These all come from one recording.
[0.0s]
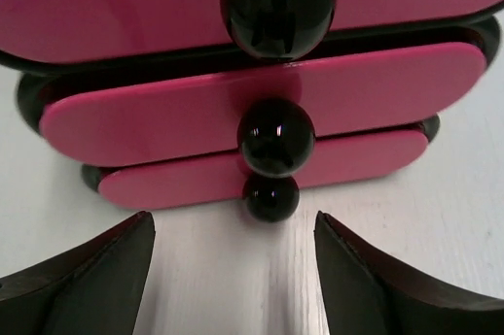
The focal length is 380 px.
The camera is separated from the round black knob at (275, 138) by 5.4 inches.
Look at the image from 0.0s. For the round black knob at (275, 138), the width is 1.1 inches.
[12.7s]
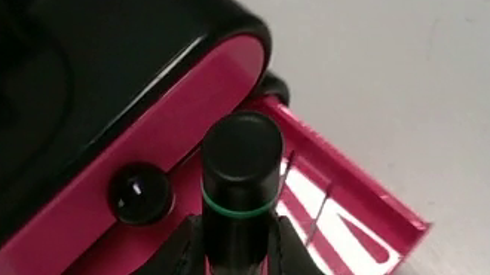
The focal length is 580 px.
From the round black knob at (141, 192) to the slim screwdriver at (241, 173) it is 6.1 inches.
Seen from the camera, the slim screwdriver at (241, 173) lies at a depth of 4.5 inches.
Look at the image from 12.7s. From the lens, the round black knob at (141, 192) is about 10.2 inches away.
